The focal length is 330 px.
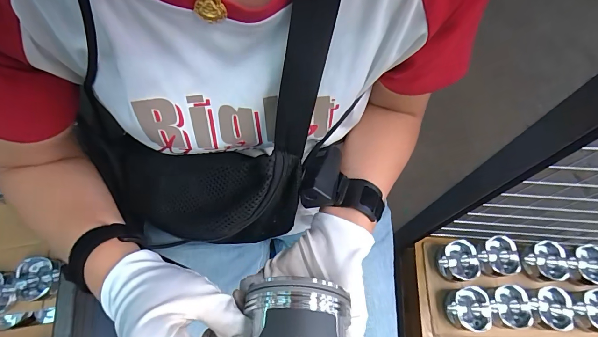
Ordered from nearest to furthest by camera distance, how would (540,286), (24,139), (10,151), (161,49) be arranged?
(161,49) → (24,139) → (10,151) → (540,286)

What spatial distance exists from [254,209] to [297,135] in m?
0.07

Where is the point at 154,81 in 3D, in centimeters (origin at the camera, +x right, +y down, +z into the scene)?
(-10.8, -6.5, 24.7)

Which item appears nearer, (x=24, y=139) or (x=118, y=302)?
(x=118, y=302)

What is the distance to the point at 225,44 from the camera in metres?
0.23

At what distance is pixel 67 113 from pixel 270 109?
0.632 ft

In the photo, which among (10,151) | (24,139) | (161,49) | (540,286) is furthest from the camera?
(540,286)

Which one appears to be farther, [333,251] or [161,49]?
[333,251]

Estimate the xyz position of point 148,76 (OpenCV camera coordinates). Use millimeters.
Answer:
(-111, -68, 243)

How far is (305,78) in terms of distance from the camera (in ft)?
0.79

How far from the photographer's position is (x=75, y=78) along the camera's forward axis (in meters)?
0.26

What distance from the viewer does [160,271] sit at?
0.26 meters

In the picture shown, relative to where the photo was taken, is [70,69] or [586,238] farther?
[586,238]

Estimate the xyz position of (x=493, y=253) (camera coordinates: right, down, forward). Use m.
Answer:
(0.442, 0.193, 0.750)

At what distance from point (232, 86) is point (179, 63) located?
0.135ft

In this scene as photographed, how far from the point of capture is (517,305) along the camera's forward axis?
2.294 feet

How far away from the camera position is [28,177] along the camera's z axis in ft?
1.06

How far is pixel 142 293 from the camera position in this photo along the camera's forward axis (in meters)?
0.24

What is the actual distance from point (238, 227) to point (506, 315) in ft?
2.28

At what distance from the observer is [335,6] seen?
0.21 meters

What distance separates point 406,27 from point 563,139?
0.24 m

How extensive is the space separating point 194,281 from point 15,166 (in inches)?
8.95

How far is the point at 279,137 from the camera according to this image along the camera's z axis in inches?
10.60
